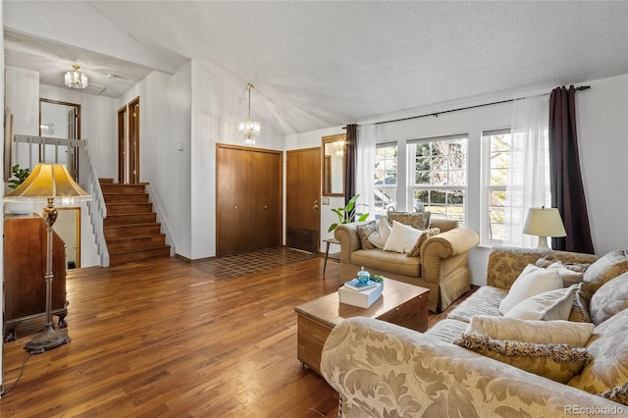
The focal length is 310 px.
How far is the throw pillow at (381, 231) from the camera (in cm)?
382.2
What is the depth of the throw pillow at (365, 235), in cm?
390.4
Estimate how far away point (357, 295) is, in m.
2.076
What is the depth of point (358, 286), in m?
2.127
